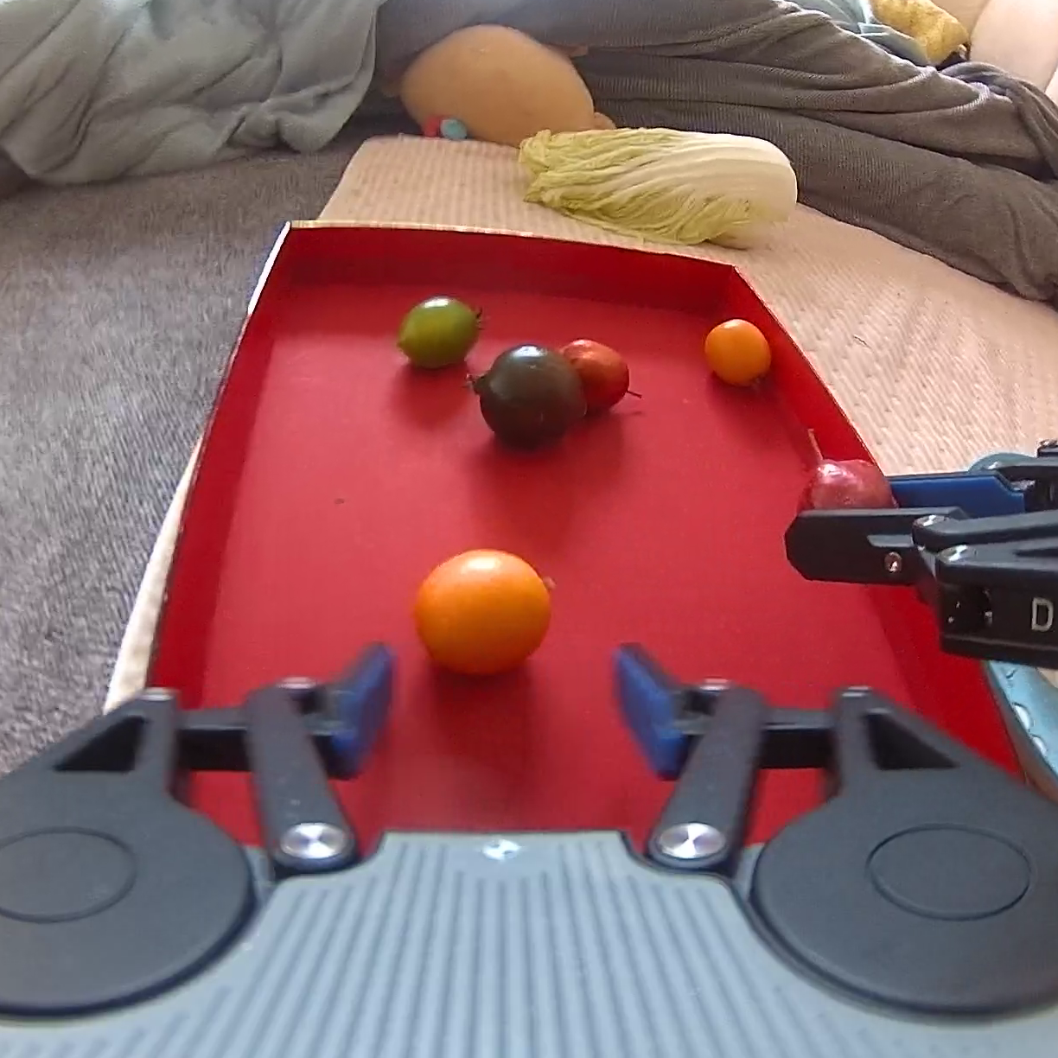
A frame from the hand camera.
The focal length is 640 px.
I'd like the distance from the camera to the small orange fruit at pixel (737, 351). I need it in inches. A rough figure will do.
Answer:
11 inches
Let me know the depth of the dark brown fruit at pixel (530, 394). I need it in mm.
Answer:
226 millimeters
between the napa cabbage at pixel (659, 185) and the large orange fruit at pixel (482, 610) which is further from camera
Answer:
the napa cabbage
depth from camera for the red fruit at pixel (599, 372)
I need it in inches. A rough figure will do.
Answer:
10 inches
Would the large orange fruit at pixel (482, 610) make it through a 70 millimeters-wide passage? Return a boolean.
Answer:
true
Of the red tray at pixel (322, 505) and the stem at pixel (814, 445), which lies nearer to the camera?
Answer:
the red tray
